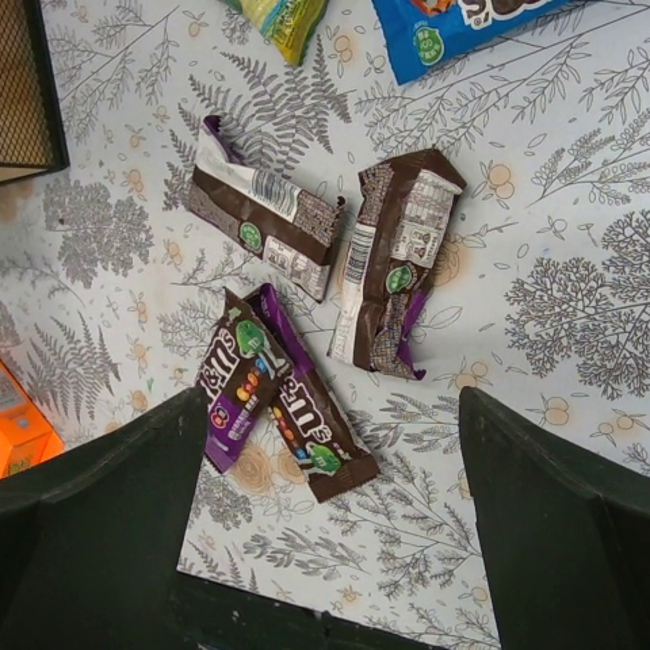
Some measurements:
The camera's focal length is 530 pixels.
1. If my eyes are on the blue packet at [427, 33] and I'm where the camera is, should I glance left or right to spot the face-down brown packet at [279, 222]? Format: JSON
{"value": "left"}
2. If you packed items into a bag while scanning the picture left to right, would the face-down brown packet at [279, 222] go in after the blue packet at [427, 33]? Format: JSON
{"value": "no"}
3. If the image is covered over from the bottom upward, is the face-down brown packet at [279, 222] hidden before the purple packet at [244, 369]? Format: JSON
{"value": "no"}
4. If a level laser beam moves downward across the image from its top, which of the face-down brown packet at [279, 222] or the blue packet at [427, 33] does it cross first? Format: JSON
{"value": "the blue packet"}
